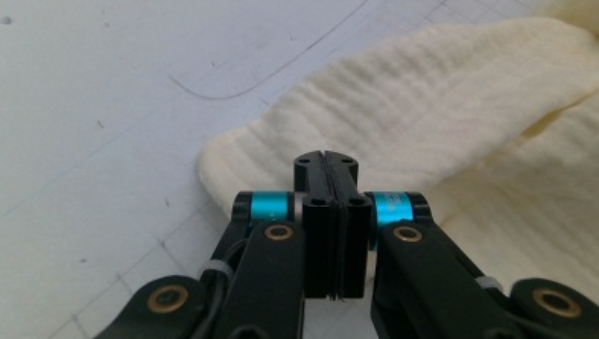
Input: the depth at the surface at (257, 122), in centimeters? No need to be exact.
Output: 16 cm or so.
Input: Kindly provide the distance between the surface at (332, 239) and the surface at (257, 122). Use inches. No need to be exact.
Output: It's about 4 in.
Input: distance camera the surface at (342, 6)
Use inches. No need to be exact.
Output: The surface at (342, 6) sits about 8 in away.
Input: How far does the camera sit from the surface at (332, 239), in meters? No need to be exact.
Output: The depth is 0.08 m.
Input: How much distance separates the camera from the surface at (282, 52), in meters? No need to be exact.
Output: Depth: 0.19 m.
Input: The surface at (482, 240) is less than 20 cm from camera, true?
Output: yep
